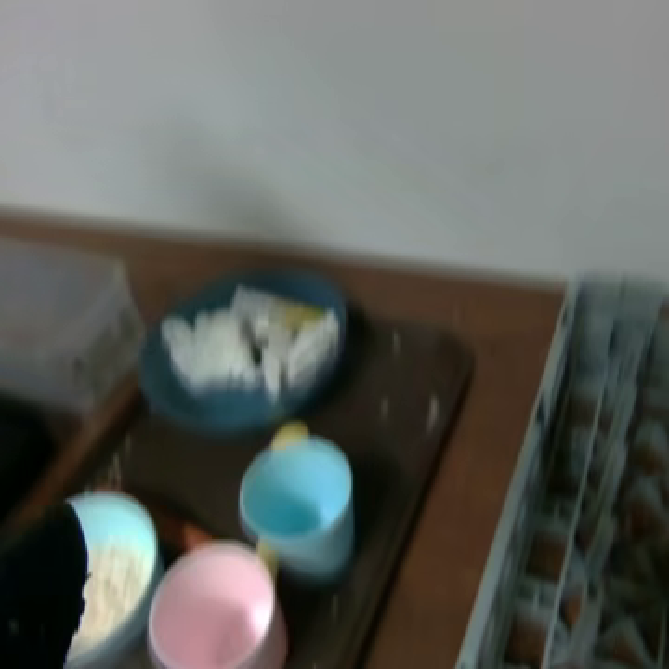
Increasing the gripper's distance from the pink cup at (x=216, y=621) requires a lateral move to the right.
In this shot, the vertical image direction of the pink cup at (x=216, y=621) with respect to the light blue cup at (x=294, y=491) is down.
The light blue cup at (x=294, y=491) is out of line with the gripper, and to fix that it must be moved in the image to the right.
